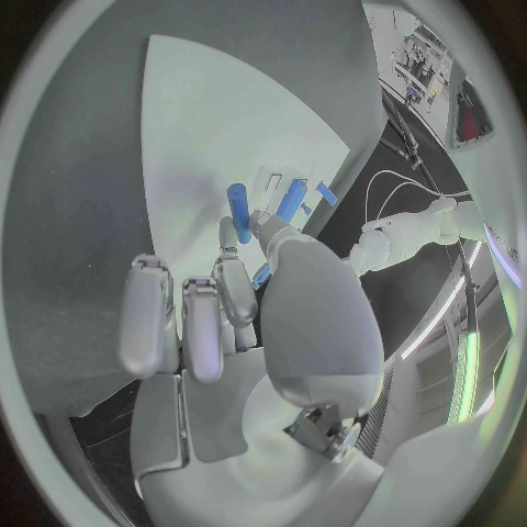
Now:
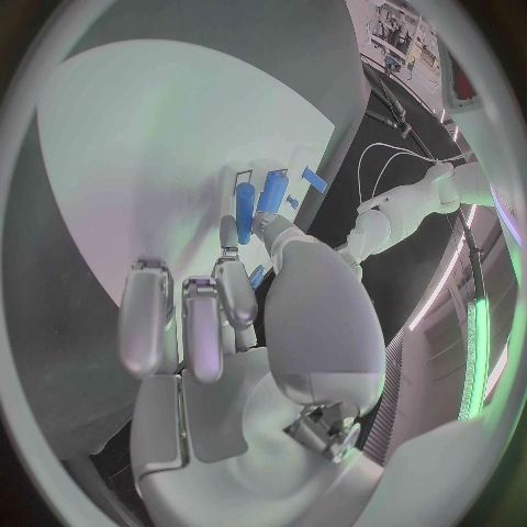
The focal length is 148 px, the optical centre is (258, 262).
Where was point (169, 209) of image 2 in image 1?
[221, 187]
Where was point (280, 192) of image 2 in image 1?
[299, 198]
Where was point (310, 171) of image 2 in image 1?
[323, 185]
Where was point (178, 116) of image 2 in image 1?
[244, 123]
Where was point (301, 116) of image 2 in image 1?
[322, 139]
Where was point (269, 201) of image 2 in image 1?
[289, 203]
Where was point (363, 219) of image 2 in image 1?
[366, 236]
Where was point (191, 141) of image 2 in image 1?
[247, 142]
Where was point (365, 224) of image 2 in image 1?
[367, 241]
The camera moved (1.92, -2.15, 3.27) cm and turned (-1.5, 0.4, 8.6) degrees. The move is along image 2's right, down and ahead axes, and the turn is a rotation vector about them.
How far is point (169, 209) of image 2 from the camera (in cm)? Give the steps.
Same point in image 1: (221, 187)
Lens distortion: too large to triangulate
Depth ≈ 8.8 cm
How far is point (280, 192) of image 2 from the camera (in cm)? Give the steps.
Same point in image 1: (299, 198)
Lens distortion: too large to triangulate
Depth ≈ 14.4 cm
